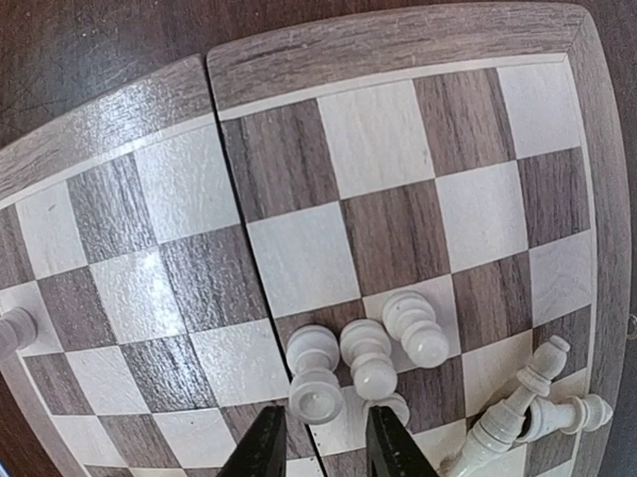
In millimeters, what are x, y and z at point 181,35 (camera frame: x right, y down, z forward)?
(-53, -78, 117)

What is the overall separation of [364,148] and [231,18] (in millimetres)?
75

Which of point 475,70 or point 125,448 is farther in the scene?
point 125,448

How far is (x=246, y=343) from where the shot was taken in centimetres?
11.2

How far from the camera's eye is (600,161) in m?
0.103

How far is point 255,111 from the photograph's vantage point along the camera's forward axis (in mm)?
99

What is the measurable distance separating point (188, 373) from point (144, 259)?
1.66 inches

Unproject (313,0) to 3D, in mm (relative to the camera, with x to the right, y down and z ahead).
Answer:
(-2, -89, 115)

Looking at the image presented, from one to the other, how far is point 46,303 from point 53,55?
107 mm

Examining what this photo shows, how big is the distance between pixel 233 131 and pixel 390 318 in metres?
0.072

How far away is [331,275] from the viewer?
108 mm

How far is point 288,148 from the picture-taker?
0.101 meters

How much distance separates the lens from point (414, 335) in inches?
3.41

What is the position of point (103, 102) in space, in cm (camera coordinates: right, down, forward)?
(-7.0, -4.4, 9.7)

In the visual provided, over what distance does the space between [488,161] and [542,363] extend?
72 millimetres

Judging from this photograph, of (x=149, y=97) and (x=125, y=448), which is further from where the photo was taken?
(x=125, y=448)

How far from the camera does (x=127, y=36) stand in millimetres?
116

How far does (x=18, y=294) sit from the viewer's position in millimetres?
110

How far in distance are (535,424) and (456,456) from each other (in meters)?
0.034

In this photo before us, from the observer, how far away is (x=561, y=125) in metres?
0.100
